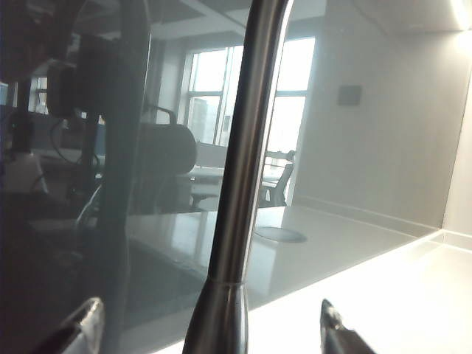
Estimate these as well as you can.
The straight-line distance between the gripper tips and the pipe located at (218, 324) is 11.2 cm.
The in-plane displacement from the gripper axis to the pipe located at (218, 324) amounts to 0.5 cm left and 9.1 cm down.
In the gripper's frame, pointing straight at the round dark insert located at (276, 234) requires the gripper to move down.
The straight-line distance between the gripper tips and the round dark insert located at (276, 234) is 30.7 cm.
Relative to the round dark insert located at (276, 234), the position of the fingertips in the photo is lower.
